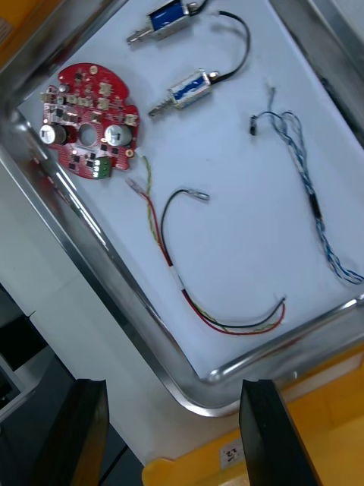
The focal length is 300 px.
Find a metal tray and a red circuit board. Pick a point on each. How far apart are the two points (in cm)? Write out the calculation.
Metal tray: pixel (61, 206), depth: about 26.2 cm
Red circuit board: pixel (100, 99), depth: about 23.8 cm
Difference across the image: about 9.3 cm
Depth difference = 26.2 - 23.8 = 2.4 cm
Total distance = sqrt(difference across the image^2 + depth difference^2) = sqrt(9.3^2 + 2.4^2) = 9.6 cm
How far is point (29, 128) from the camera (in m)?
0.269
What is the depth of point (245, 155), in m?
0.237
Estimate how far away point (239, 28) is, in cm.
22.2
